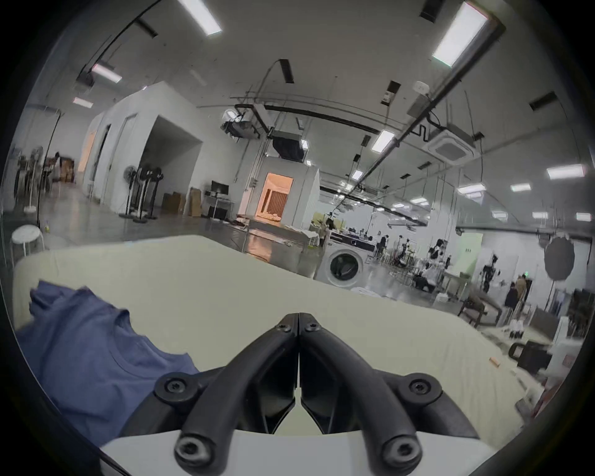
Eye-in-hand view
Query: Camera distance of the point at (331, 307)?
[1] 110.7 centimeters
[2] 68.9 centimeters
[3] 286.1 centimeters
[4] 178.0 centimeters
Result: [2]
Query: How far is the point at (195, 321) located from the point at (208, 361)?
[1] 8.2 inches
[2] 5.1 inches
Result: [2]
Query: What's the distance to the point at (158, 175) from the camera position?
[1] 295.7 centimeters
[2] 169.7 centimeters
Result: [1]
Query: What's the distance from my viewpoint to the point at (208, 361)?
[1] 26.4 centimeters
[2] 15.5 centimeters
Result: [1]
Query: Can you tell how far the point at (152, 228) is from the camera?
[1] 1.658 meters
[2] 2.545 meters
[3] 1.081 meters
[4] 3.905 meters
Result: [2]
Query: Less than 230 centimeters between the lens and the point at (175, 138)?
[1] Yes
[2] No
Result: [2]
